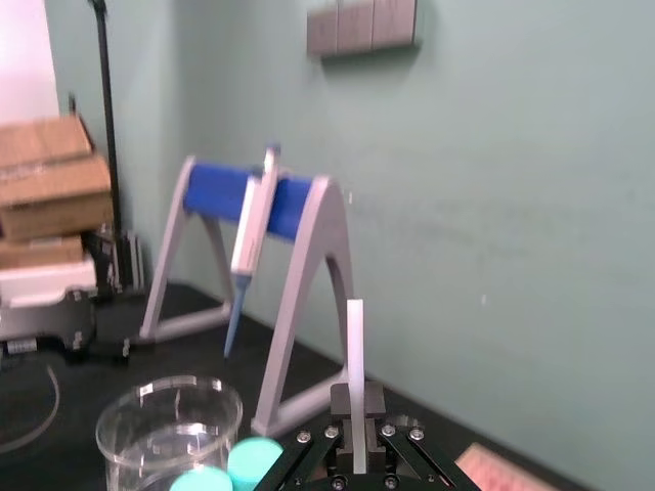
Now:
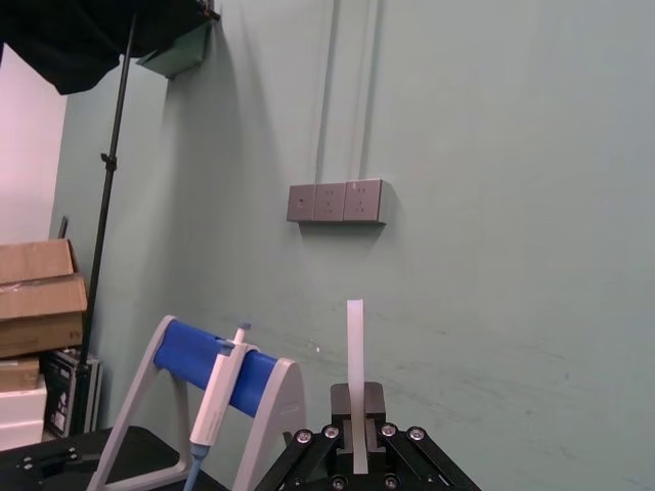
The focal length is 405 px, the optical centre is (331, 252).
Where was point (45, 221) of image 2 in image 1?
[52, 102]
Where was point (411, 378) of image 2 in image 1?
[452, 216]
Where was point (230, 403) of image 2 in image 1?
[268, 229]
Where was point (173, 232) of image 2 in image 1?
[184, 93]
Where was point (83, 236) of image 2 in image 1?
[94, 114]
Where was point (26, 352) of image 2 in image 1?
[65, 229]
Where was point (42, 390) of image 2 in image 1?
[89, 263]
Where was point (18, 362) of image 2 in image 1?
[62, 241]
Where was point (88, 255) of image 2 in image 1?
[102, 130]
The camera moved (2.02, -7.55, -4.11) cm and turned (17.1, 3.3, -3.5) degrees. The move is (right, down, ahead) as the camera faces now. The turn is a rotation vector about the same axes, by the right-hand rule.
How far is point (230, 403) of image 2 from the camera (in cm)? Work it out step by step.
Match in image 1: (268, 229)
Lens distortion: small
With the camera's turn undone = (268, 229) rotated by (-17.1, -3.3, 3.5) degrees = (239, 347)
Disparity in y = 347 - 403 = -56 px
Pixels from centre = 347 - 252 = 95 px
Depth = (focal length * move down - pixels from centre * move ahead) / disparity = (405 * (-7.55) - 95 * (-4.11)) / (-56) = (-3057.75 - (-390.45)) / (-56) = -2667.3 / (-56) = 47.6 cm
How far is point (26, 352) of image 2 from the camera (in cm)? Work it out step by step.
Match in image 1: (65, 229)
Lens distortion: small
With the camera's turn undone = (65, 229) rotated by (-17.1, -3.3, 3.5) degrees = (22, 335)
Disparity in y = 335 - 352 = -17 px
Pixels from centre = 335 - 252 = 83 px
Depth = (focal length * move down - pixels from centre * move ahead) / disparity = (405 * (-7.55) - 83 * (-4.11)) / (-17) = (-3057.75 - (-341.13)) / (-17) = -2716.62 / (-17) = 159.8 cm
